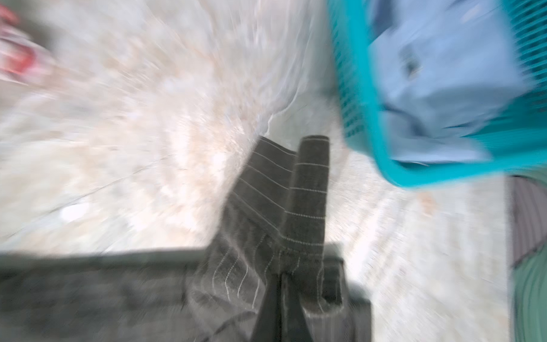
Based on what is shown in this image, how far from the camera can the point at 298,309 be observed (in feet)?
0.23

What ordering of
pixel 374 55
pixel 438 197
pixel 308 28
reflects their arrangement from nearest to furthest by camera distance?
1. pixel 374 55
2. pixel 308 28
3. pixel 438 197

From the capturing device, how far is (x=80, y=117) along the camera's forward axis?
20.8 cm

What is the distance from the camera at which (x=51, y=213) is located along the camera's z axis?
20.3 centimetres

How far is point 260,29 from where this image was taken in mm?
241

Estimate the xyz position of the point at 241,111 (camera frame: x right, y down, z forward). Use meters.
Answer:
(-0.036, -0.065, 0.236)

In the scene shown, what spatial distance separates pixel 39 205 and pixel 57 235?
0.03m

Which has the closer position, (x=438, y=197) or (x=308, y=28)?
(x=308, y=28)

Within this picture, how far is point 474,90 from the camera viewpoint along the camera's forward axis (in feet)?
0.88

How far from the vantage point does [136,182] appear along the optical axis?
0.22 meters

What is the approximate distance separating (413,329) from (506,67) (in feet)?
1.20

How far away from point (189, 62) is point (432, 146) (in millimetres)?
248

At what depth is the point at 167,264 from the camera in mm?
212

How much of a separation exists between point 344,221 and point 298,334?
0.21 metres

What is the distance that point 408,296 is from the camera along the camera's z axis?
0.27 m

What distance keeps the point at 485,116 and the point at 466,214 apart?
0.430 ft

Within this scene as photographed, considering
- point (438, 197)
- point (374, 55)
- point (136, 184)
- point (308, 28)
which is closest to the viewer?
point (374, 55)

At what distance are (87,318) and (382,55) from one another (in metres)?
0.35

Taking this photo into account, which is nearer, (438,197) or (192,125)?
(192,125)

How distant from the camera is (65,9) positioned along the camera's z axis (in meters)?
0.21

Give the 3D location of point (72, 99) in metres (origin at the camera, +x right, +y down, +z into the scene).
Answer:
(-0.201, -0.067, 0.207)

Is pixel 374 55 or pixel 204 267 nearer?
pixel 374 55

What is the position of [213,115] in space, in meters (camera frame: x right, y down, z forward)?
(-0.067, -0.059, 0.231)
